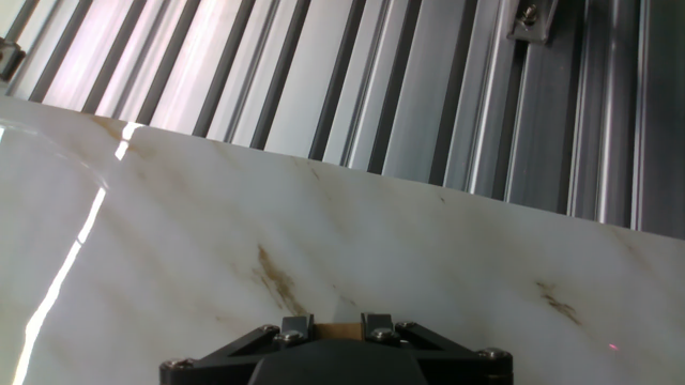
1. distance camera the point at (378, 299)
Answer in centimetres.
27.7 cm
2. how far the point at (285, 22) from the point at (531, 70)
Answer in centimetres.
17.4 cm
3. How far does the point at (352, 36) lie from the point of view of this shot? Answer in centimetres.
34.1 cm
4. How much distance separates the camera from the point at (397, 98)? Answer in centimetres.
32.4 cm
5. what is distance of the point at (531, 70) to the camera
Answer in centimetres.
33.0 cm
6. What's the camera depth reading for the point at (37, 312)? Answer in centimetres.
27.8 cm
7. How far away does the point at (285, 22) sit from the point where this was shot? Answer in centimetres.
34.6 cm
